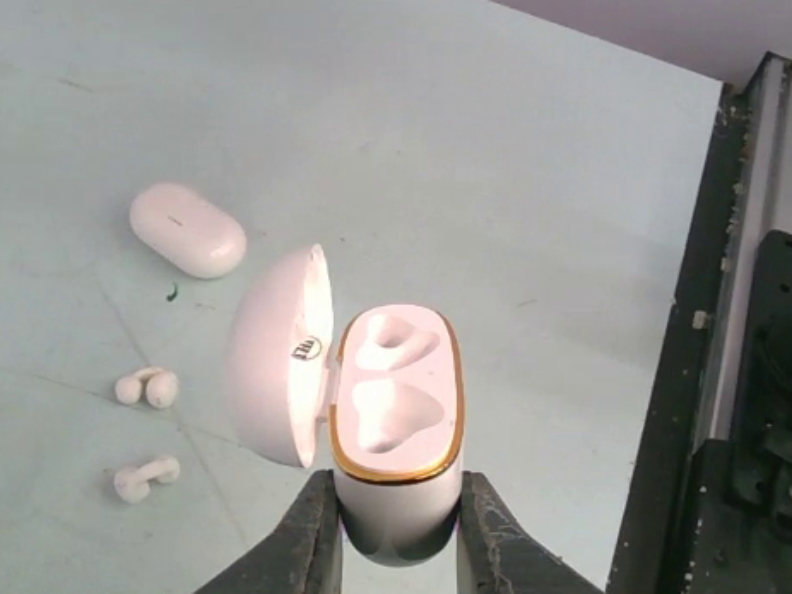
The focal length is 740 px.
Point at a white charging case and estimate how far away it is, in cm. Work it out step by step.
Location: (375, 387)
Edges: (246, 292), (459, 487)
Span in pixels = sqrt((459 - 246)**2 + (487 - 292)**2) = 289 px
Actual span ~ 4.8 cm
Distance = focal length * actual span / span in pixels = 740 * 4.8 / 289 = 12.3 cm
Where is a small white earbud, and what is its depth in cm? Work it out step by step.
Location: (134, 478)
Edges: (115, 490), (179, 471)
Span in pixels = sqrt((179 - 115)**2 + (490 - 471)**2) = 67 px
Actual span ~ 2.7 cm
Distance = focal length * actual span / span in pixels = 740 * 2.7 / 67 = 29.8 cm
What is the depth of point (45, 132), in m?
0.43
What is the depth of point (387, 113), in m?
0.48
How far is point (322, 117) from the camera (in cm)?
47.0
